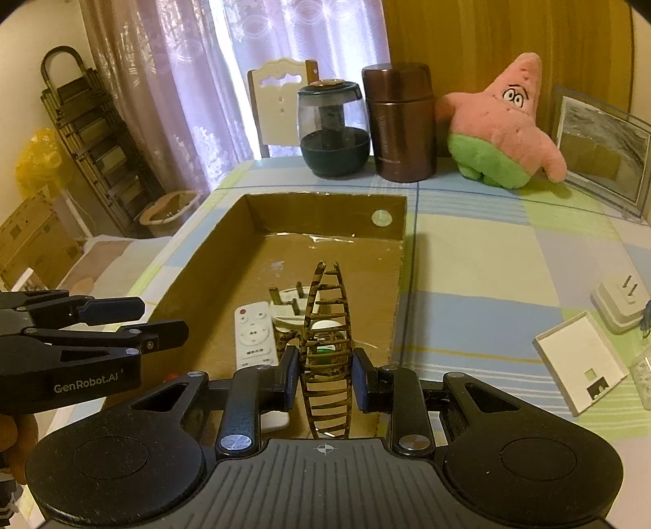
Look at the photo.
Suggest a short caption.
Gripper reaching over a cluttered table
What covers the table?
The table is covered with a checked cloth in pale blue, green and cream.
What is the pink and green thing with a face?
Plush
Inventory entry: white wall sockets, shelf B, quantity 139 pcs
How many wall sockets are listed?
The entry lists 139 pcs of white wall sockets.
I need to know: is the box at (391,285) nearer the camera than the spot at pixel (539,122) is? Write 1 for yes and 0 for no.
1
